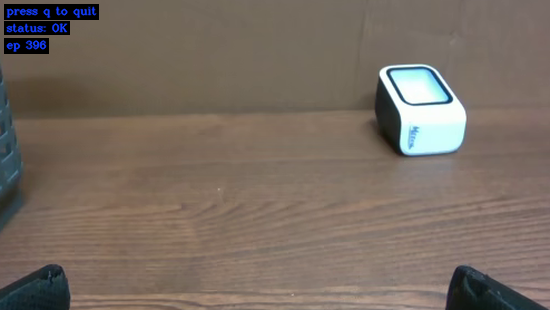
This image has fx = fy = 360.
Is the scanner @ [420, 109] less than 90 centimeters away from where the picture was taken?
Yep
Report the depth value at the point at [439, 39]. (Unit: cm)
59.0
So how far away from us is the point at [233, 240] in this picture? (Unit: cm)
34.9
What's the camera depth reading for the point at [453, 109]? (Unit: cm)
47.6
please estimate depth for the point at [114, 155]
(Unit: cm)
49.3
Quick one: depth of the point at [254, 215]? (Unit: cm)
38.2
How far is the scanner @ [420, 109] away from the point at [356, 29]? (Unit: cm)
18.2
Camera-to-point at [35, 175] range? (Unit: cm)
44.7
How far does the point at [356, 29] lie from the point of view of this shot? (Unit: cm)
57.7
